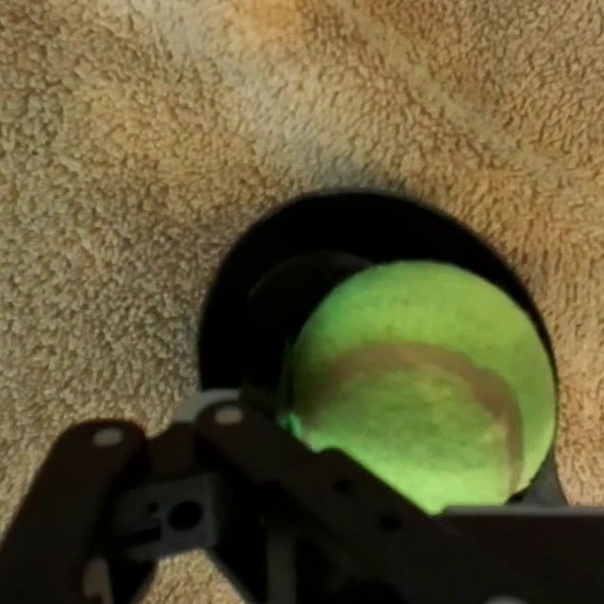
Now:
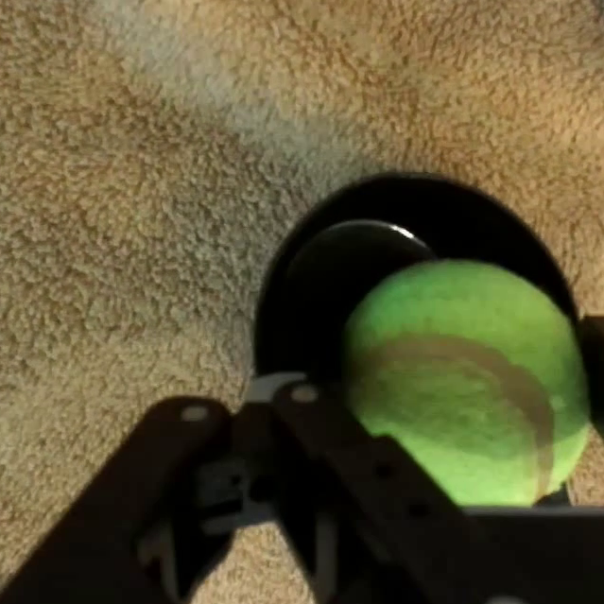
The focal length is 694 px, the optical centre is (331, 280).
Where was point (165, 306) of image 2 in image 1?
hidden
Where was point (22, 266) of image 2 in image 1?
[151, 342]
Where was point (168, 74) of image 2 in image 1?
[296, 155]
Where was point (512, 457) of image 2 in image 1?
moved
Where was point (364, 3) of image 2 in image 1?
[478, 89]
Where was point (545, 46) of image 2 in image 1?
out of view
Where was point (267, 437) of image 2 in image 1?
on the gripper
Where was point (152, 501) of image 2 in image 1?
on the gripper
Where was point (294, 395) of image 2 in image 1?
on the gripper
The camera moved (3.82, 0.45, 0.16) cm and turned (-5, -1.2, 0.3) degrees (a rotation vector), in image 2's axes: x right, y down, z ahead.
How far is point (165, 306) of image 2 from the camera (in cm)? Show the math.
Same point in image 1: hidden, so can't triangulate
Depth by eye ~ 19.2 cm
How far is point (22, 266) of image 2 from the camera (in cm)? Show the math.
Same point in image 1: (151, 342)
Lens distortion: small
With the camera's turn undone = (151, 342) rotated by (5, 1.2, -0.3) degrees = (167, 282)
Disparity in x = 167 - 22 = 145 px
Pixels from centre = 167 - 331 = -164 px
Depth = (focal length * move right - pixels from centre * move ahead) / disparity = (694 * 3.82 - (-164) * 0.16) / 145 = (2651.08 - (-26.24)) / 145 = 2677.32 / 145 = 18.5 cm
